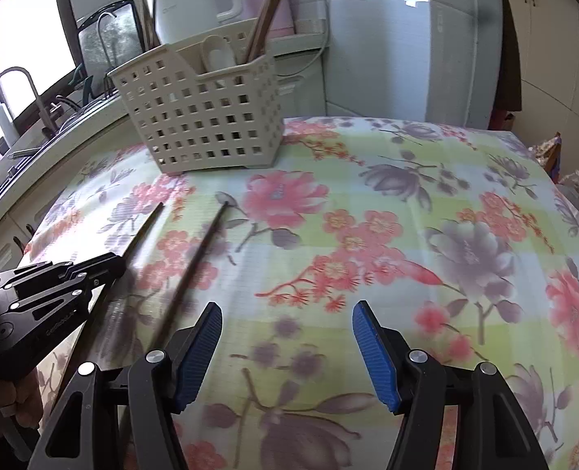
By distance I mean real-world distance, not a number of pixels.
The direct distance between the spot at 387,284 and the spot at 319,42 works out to 604 millimetres.
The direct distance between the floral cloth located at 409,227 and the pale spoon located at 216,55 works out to 253 millimetres.
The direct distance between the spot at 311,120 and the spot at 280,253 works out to 217 millimetres.
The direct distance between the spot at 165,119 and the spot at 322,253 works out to 200 millimetres.
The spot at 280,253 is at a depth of 178 millimetres.
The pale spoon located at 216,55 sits 210 millimetres from the camera.
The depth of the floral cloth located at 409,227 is 176 millimetres.
